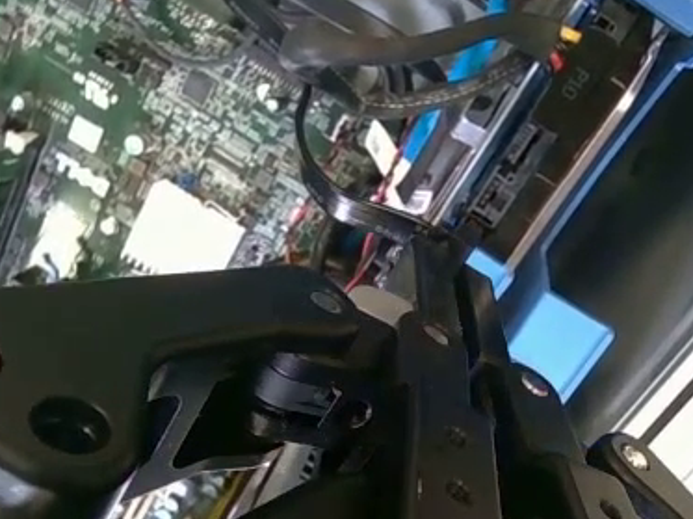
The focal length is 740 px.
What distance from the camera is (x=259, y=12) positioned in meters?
0.293

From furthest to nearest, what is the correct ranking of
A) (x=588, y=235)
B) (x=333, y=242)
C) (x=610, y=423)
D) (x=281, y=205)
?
1. (x=281, y=205)
2. (x=588, y=235)
3. (x=333, y=242)
4. (x=610, y=423)

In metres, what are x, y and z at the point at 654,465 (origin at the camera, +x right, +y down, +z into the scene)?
(0.049, 0.033, 0.110)

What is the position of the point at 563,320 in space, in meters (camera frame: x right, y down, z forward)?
(0.055, 0.016, 0.182)

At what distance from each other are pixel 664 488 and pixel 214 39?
265 millimetres

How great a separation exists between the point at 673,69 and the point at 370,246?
0.112m

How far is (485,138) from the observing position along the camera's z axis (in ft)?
0.601

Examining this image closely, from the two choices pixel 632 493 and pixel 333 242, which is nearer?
pixel 632 493

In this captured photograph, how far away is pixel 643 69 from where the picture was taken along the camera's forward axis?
16.7 cm

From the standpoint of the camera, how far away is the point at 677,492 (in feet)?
0.346

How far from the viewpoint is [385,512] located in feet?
0.266

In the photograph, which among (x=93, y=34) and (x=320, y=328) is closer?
(x=320, y=328)

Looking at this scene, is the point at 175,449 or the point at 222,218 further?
the point at 222,218

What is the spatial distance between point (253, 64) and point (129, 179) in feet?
0.258

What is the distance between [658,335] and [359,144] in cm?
16.3

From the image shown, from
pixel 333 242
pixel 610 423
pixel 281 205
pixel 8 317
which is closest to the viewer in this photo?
pixel 8 317

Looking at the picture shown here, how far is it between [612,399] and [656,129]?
0.151 metres

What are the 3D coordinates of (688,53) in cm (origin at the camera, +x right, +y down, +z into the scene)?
(8.8, -5.3, 18.5)

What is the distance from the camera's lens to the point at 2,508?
6.8 centimetres

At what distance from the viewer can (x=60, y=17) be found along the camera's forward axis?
12.88 inches

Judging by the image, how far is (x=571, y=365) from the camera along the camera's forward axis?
0.608 ft

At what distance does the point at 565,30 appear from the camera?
0.528 ft

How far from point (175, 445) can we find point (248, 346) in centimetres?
1.7
